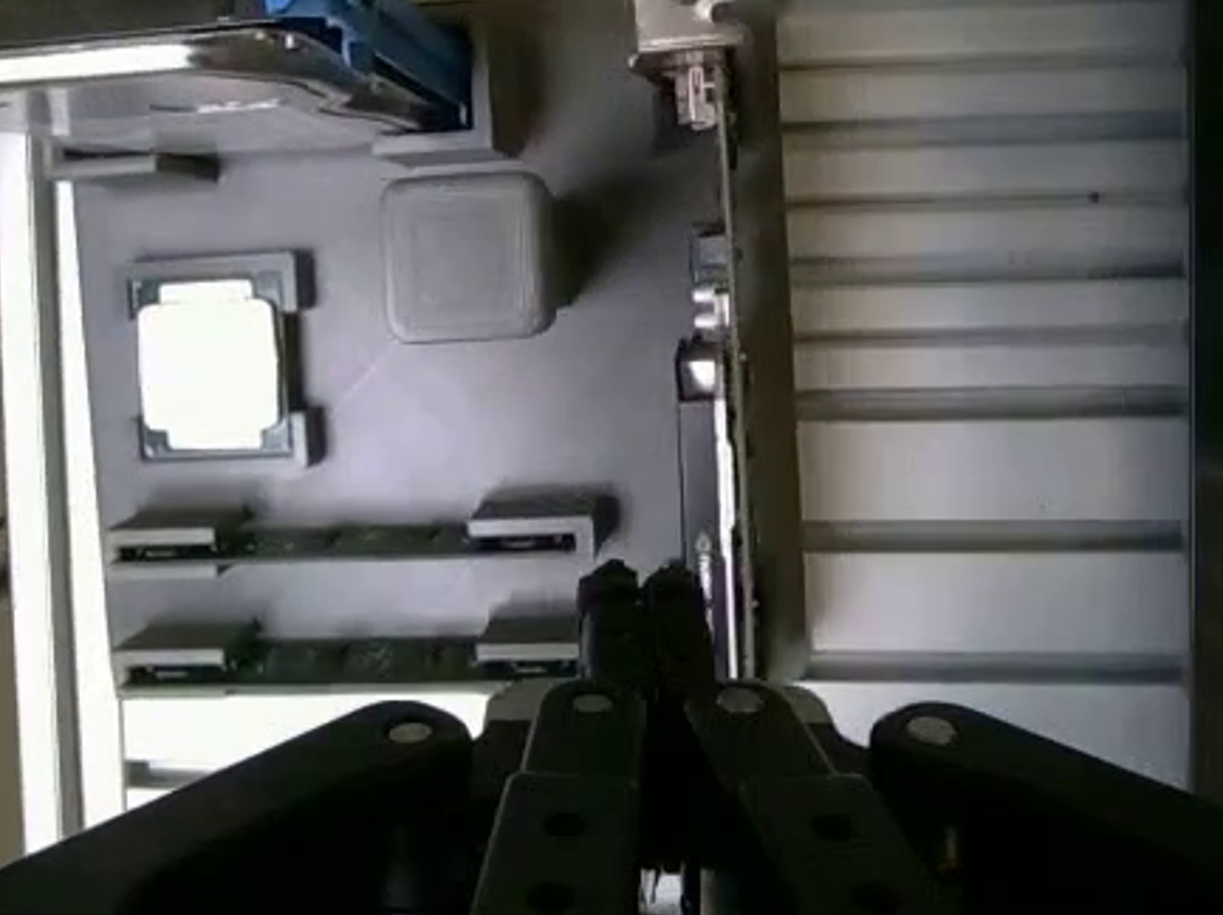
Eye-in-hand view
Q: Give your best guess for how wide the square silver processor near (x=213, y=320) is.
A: 4.6 cm
